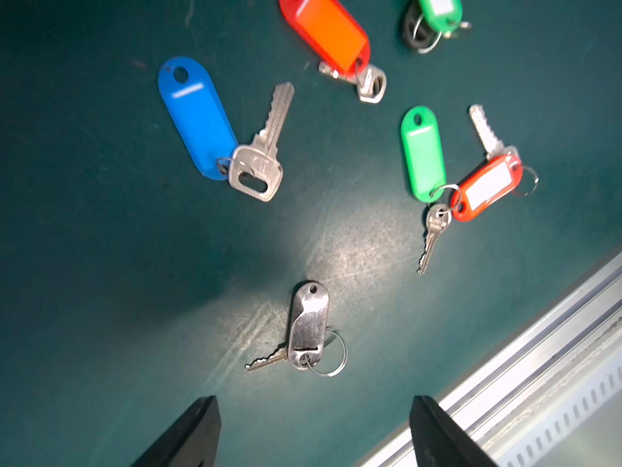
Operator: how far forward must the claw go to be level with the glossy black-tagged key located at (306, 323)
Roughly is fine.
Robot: 6 cm.
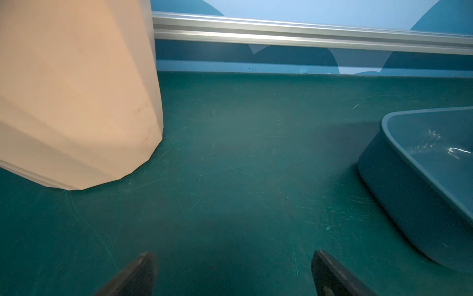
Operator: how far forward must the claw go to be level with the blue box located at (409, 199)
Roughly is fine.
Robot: 5 cm.
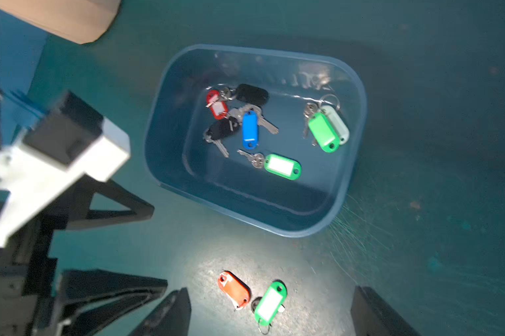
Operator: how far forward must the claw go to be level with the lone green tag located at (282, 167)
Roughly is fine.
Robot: 20 cm.
